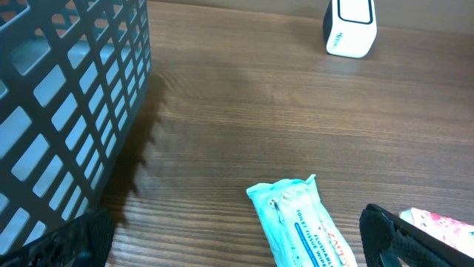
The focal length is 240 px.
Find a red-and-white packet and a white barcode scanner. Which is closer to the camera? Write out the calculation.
Red-and-white packet: at (452, 231), depth ≈ 25.3 cm
White barcode scanner: at (349, 23), depth ≈ 46.5 cm
Compare the depths: 25.3 < 46.5
Answer: red-and-white packet
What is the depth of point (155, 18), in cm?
52.4
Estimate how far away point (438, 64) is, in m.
0.525
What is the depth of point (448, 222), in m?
0.260
